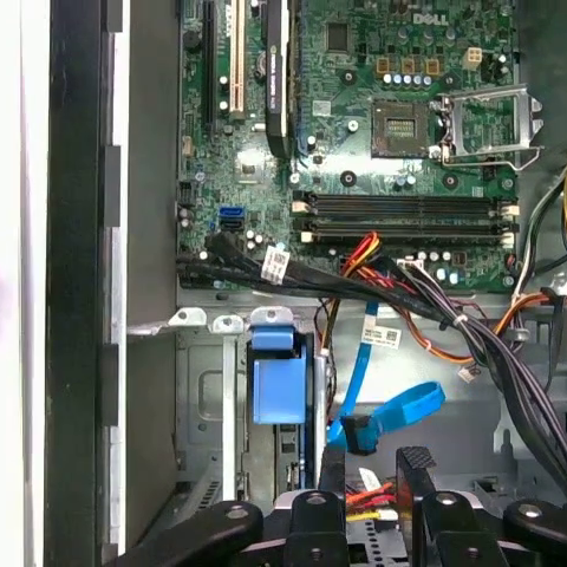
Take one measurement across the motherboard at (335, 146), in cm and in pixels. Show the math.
Real size ≈ 23.2 cm
Edge pixels: (180, 146), (510, 146)
Size in the image = 510 − 180 = 330 px
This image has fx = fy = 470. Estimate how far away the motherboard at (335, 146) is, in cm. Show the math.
Depth = focal length × real size / size in the image = 470 × 23.2 / 330 = 33.0 cm
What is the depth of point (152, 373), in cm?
28.8
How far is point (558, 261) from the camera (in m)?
0.355
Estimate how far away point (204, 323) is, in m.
0.190
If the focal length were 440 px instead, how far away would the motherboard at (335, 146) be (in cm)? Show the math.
Depth = focal length × real size / size in the image = 440 × 23.2 / 330 = 30.9 cm
